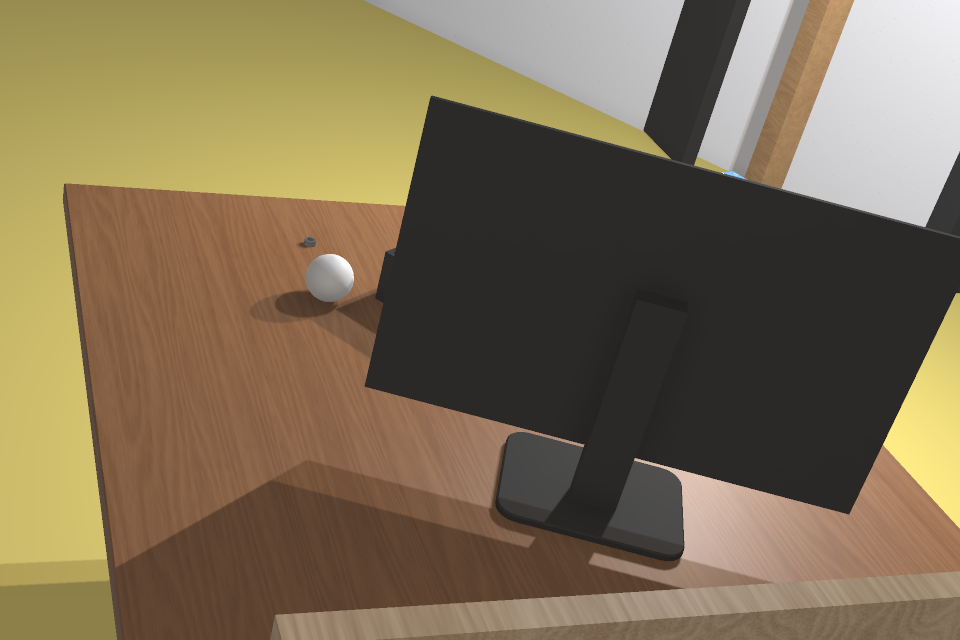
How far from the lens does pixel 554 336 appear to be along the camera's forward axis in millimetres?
1391

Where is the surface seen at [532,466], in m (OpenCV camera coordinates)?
(0.062, 0.173, 1.499)

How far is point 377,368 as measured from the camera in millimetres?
1436

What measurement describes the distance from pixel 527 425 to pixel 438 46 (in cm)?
357.0

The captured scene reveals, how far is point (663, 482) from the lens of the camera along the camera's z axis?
5.034 ft

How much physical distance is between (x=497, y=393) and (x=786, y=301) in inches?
13.13

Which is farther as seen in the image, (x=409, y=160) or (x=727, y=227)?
(x=409, y=160)

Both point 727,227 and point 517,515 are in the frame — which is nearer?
point 727,227

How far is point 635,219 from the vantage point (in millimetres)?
1315

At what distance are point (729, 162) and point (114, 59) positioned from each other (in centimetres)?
206.1

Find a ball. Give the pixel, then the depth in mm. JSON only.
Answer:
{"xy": [329, 278], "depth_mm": 1693}

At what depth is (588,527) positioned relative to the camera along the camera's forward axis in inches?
56.07

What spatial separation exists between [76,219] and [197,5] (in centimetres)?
301.7

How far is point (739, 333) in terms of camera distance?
1363 millimetres

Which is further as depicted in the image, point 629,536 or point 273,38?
point 273,38

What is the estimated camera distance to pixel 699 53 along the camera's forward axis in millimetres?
4212

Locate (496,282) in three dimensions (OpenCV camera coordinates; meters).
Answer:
(0.018, -0.040, 1.367)

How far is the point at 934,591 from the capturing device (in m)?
0.728
